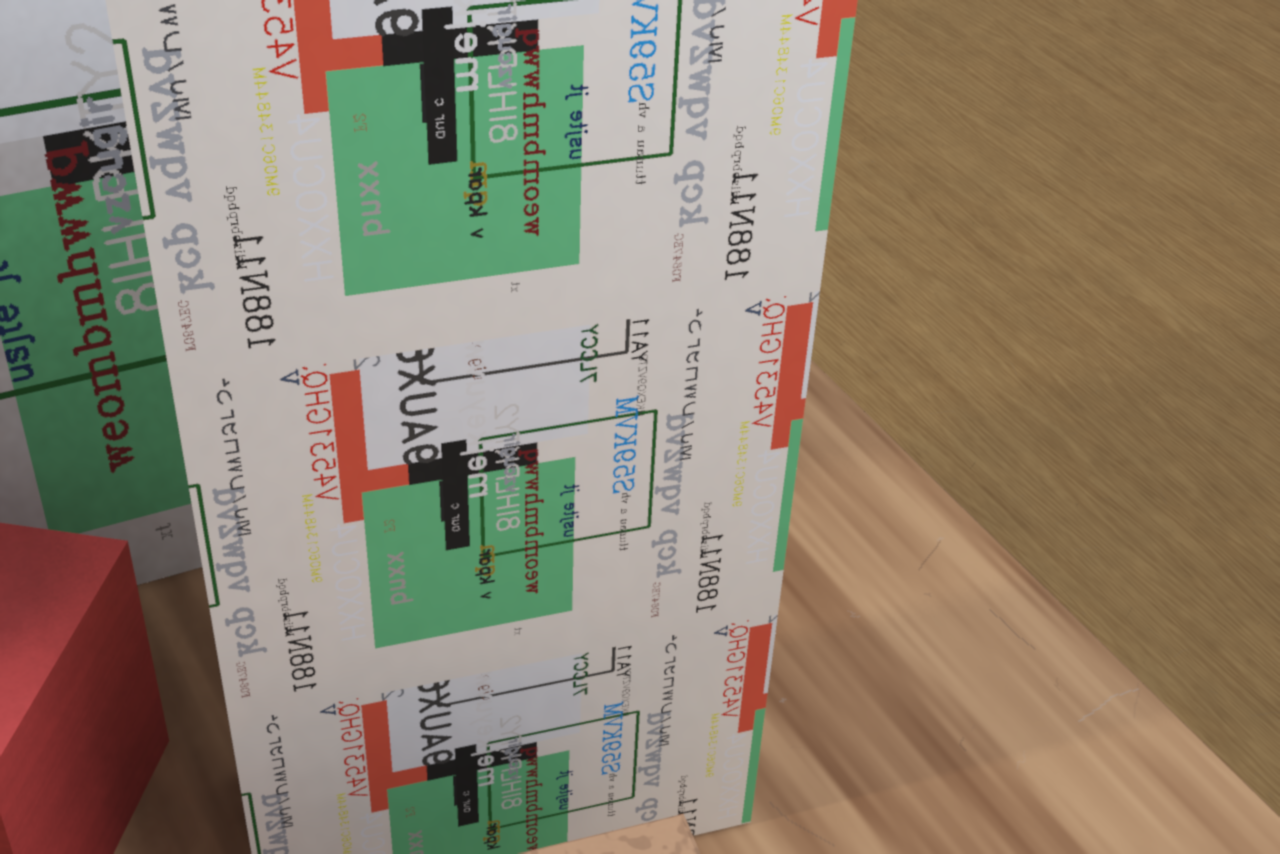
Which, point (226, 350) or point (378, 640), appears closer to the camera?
point (226, 350)

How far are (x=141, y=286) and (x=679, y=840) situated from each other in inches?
5.58

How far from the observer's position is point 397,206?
20.0cm

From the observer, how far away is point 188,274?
0.645ft

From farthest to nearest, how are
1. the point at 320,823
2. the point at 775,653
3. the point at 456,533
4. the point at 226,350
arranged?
the point at 775,653, the point at 320,823, the point at 456,533, the point at 226,350

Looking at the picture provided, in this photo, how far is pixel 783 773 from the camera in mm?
310

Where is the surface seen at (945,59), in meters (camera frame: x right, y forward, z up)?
(0.479, 2.616, 0.577)

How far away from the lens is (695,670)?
26.9 cm

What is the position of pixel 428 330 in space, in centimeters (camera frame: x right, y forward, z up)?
(-2.7, 21.2, 1.2)

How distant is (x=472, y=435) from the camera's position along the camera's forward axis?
22.5 centimetres

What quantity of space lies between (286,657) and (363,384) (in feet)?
0.16

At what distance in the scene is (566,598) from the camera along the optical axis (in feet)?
0.82

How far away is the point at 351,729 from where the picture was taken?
25.3 centimetres

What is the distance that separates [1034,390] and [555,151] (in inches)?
71.40

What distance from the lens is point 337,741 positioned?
0.25m

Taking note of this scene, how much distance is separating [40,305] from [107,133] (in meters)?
0.04

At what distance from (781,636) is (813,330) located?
0.392 ft

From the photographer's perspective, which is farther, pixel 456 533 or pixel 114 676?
pixel 114 676

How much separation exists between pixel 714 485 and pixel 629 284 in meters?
0.04

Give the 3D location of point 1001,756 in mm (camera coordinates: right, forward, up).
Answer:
(68, 315, -62)

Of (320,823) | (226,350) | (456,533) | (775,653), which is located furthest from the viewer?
(775,653)

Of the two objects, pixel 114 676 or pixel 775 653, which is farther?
pixel 775 653

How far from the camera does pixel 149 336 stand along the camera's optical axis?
0.31m
